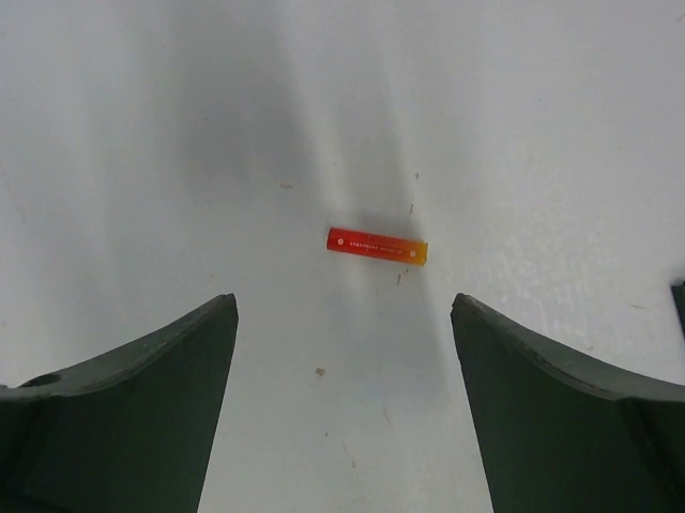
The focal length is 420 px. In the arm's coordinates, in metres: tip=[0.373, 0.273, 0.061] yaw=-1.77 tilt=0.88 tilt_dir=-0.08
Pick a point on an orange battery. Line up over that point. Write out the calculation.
Orange battery: pixel (346, 241)
Going straight down, the gripper lands at: (358, 294)
Error right in the picture ~ -0.005 m
Error up in the picture ~ 0.024 m
Picture right, in the arm's axes = (cos(yaw), sin(yaw)) = (cos(-1.77), sin(-1.77)) = (-0.198, -0.980)
Picture up, in the arm's axes = (-sin(yaw), cos(yaw)) = (0.980, -0.198)
Move = error right * picture right + error up * picture up = -0.005 * (-0.198, -0.980) + 0.024 * (0.980, -0.198) = (0.025, 0.000) m
New position = tip + move = (0.373, 0.273) + (0.025, 0.000) = (0.398, 0.273) m
Length of the move = sqrt(0.025**2 + 0.000**2) = 0.025 m
Lined up already (within 0.02 m)? 0.025 >= 0.02, so no
